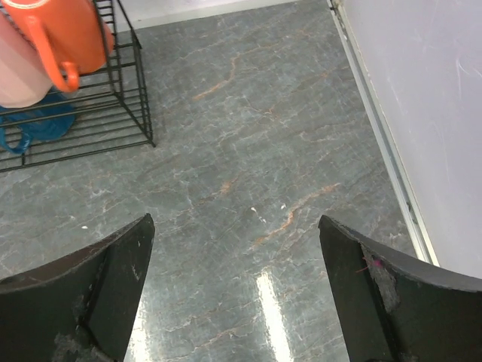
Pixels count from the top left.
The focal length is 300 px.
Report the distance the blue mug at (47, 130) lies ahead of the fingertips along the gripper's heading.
About 11.0 inches
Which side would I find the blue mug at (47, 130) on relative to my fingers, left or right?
Left
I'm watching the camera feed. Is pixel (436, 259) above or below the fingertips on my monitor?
Below
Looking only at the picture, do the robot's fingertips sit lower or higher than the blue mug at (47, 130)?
Lower
